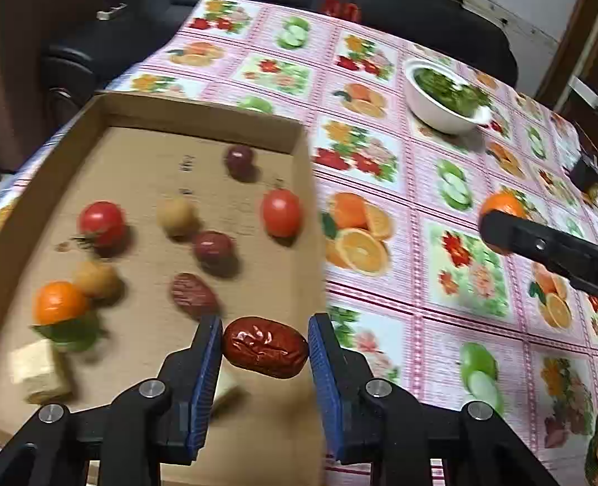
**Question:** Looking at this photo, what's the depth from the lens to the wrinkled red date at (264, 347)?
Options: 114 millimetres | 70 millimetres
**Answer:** 114 millimetres

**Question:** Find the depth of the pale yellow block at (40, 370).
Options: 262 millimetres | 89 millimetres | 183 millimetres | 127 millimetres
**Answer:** 127 millimetres

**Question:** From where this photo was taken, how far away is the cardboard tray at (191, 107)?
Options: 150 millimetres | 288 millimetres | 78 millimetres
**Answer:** 288 millimetres

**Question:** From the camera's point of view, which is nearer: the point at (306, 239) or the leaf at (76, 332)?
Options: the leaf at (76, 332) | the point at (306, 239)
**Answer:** the leaf at (76, 332)

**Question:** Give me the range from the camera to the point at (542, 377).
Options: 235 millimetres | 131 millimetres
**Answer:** 235 millimetres

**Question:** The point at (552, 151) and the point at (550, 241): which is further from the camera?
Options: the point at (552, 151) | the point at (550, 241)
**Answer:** the point at (552, 151)

